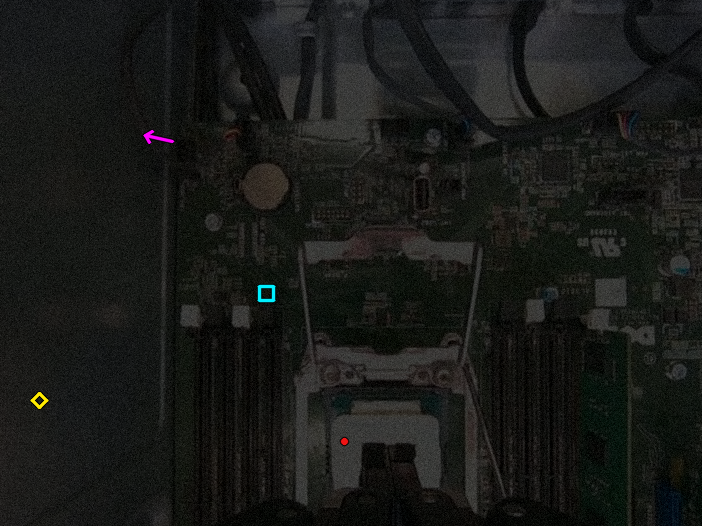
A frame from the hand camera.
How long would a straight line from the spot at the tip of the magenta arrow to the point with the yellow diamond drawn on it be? Around 9.8 cm.
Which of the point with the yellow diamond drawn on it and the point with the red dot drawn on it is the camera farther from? I'd go with the point with the red dot drawn on it.
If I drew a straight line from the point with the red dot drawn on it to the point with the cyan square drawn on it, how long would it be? Roughly 6.9 cm in a straight line.
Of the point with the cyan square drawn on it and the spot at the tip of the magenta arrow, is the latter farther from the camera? No
